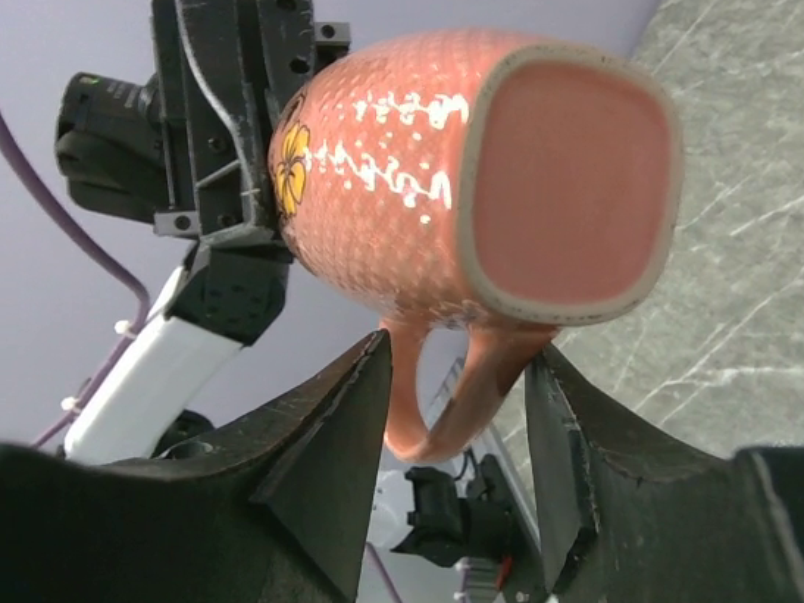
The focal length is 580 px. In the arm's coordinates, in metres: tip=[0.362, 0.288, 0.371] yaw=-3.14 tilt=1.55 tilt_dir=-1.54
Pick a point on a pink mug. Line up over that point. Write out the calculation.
Pink mug: pixel (479, 180)
Where the gripper would land: right of the image
Gap right in the image ≈ 0.059 m, ignoring height (the point only appears left of the landing spot because of the viewpoint)
Gap up in the image ≈ -0.009 m
Image right, in the arm's axes = (cos(yaw), sin(yaw)) = (cos(-3.14), sin(-3.14)) = (-1.000, -0.002)
Image up, in the arm's axes = (-sin(yaw), cos(yaw)) = (0.002, -1.000)
Move = gap right × image right + gap up × image up = 0.059 × (-1.000, -0.002) + (-0.009) × (0.002, -1.000) = (-0.059, 0.009) m
Goal = tip + move = (0.362, 0.288) + (-0.059, 0.009) = (0.303, 0.297) m
Distance to move = √((-0.059)² + 0.009²) = 0.060 m
Lined up before moving (within 0.02 m)? 0.060 ≥ 0.02, so no
